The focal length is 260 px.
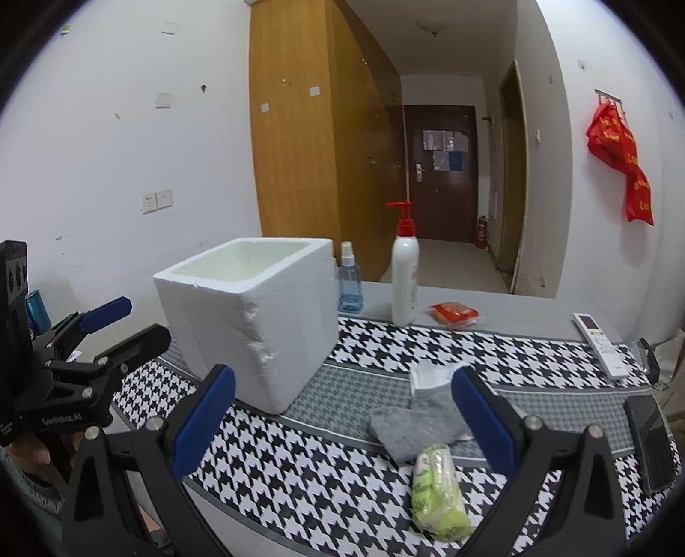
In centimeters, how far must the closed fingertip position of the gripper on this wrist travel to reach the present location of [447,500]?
14.4

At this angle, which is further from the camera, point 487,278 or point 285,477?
point 487,278

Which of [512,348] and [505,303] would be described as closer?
[512,348]

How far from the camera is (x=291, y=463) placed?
0.22 m

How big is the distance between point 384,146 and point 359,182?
913mm

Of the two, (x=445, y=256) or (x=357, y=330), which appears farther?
(x=445, y=256)

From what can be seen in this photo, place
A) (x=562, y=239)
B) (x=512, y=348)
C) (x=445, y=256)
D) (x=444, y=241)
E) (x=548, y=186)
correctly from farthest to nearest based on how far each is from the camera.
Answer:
(x=444, y=241), (x=445, y=256), (x=548, y=186), (x=562, y=239), (x=512, y=348)

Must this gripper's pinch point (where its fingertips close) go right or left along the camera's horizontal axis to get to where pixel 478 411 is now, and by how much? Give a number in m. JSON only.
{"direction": "right", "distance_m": 0.048}

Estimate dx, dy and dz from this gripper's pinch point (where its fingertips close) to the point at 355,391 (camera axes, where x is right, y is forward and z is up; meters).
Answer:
(0.015, 0.176, -0.086)

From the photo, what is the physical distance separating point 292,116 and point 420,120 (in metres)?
2.62

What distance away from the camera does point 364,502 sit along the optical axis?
17.4cm

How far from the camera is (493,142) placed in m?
2.45

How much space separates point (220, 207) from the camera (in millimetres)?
1337

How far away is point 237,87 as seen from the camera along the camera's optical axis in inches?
46.66

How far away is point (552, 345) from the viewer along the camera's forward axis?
1.057ft

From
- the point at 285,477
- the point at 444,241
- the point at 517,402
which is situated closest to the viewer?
the point at 285,477

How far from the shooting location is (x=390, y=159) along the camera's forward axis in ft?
8.29

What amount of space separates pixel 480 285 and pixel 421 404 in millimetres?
2324

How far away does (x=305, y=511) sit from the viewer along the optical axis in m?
0.17

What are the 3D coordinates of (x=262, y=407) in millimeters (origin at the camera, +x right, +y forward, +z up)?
(-93, 273, -134)

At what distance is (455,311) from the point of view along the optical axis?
0.41m

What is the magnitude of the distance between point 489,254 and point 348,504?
346.5 centimetres

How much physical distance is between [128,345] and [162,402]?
251 millimetres

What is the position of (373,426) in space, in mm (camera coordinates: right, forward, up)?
(29, 225, -128)

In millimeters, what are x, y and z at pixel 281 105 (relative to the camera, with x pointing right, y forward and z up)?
(-374, 1274, 1131)

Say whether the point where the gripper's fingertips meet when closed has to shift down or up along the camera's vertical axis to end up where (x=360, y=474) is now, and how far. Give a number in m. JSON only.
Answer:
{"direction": "down", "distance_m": 0.134}

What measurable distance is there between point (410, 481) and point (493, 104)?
3527 millimetres
